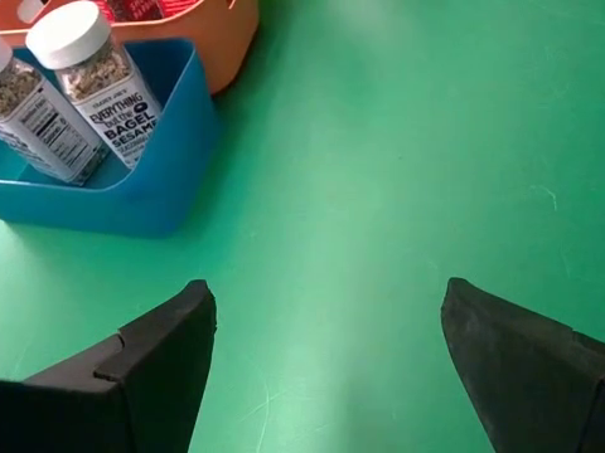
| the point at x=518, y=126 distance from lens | 26.6 centimetres |
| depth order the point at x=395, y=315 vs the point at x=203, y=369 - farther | the point at x=395, y=315 |
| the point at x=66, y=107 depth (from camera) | 28.1 centimetres |
